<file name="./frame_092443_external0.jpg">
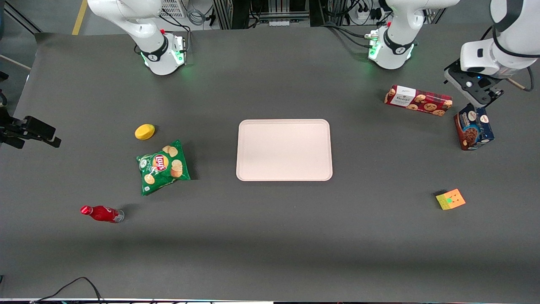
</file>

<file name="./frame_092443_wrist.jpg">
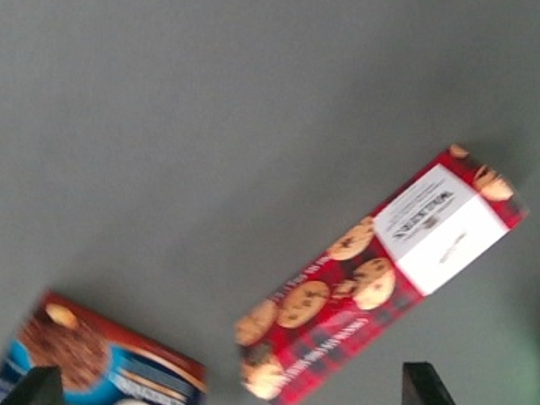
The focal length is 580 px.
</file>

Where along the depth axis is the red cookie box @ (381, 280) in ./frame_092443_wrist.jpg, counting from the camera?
Roughly 414 millimeters.
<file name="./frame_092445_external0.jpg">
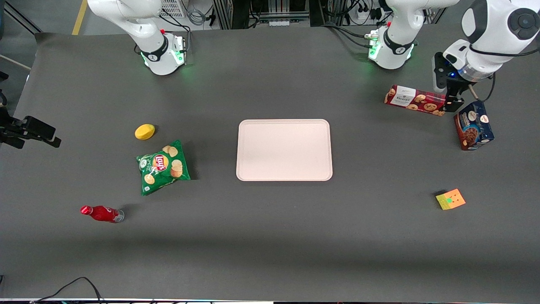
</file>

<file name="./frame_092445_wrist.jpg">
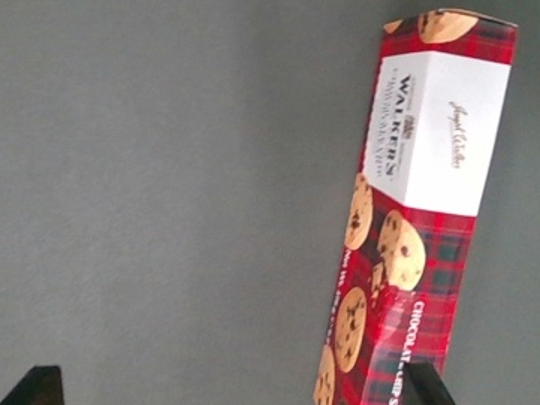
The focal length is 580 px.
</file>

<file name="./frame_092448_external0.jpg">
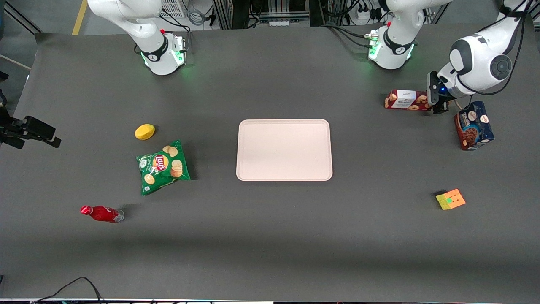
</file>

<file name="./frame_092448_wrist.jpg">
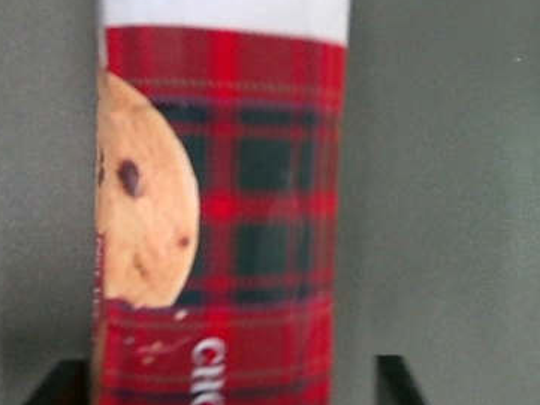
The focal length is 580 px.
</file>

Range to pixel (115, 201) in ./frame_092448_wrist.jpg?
111 millimeters or so.
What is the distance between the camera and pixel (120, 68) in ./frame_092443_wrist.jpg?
It's roughly 439 millimeters from the lens.
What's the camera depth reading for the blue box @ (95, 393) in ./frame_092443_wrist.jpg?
Its depth is about 428 millimeters.
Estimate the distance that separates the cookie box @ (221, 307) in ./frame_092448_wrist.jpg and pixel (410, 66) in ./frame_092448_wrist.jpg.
Looks like 111 millimeters.
